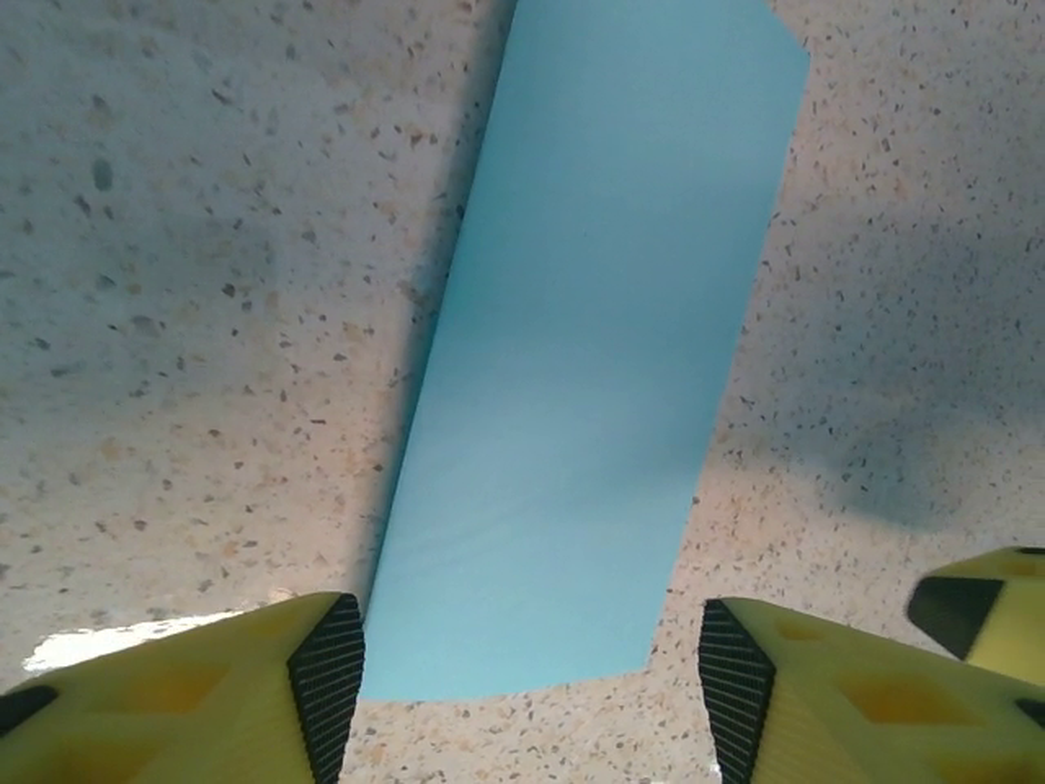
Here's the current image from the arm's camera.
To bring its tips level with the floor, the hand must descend 6.9 cm.
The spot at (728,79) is 0.0 cm above the floor.
